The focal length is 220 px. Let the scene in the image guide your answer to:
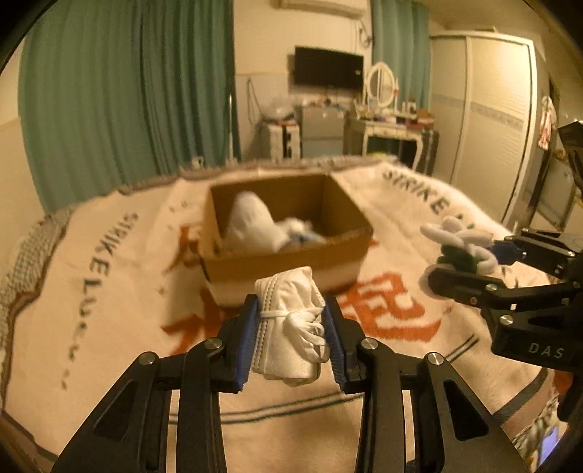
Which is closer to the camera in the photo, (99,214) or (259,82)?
(99,214)

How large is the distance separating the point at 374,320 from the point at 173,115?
2.32m

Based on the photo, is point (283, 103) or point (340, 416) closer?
point (340, 416)

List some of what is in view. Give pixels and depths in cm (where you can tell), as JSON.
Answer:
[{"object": "cream blanket", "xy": [400, 226], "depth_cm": 41.2}, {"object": "open cardboard box", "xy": [349, 240], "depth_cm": 26.2}, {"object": "wall TV", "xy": [328, 67], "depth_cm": 165.2}, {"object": "dressing table", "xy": [393, 127], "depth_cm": 177.8}, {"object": "wardrobe", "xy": [484, 120]}]

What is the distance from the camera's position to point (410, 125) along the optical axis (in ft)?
5.85

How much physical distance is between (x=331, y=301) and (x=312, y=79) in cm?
228.6

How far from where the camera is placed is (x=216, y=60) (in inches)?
58.92

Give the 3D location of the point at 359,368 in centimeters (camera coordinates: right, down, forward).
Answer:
(2.5, 4.4, 6.8)

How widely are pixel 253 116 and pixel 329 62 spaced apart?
0.94 m

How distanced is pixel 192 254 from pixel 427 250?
43.2cm

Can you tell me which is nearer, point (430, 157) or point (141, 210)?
point (141, 210)

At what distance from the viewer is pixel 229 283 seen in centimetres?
25.5

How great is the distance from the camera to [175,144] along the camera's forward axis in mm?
1884

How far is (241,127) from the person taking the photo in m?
1.94

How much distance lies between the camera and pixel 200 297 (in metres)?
0.32

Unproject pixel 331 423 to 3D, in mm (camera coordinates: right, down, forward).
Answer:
(45, 190, 179)

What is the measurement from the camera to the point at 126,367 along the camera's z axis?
0.20m

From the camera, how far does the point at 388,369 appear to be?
2.41 inches
